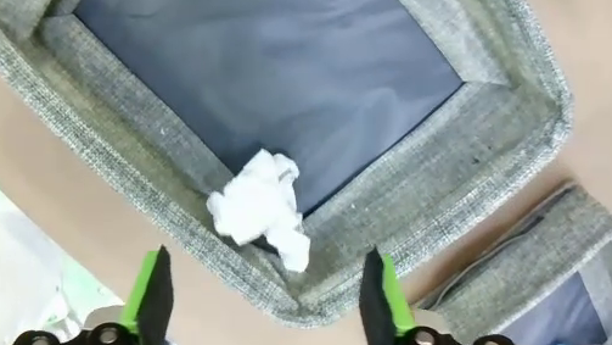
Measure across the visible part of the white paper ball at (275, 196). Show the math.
Real size ≈ 5.7 cm
Edges: (252, 241), (294, 162)
Size in pixels = √((294 − 252)² + (241 − 162)²) = 89 px
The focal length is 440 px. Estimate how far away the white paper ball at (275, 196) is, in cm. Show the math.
Depth = focal length × real size ÷ size in pixels = 440 × 5.7 ÷ 89 = 28.2 cm
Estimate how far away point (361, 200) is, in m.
0.293
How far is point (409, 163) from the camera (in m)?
0.283
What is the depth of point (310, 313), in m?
0.263
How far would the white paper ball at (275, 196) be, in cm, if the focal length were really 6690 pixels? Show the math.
Depth = focal length × real size ÷ size in pixels = 6690 × 5.7 ÷ 89 = 428.5 cm
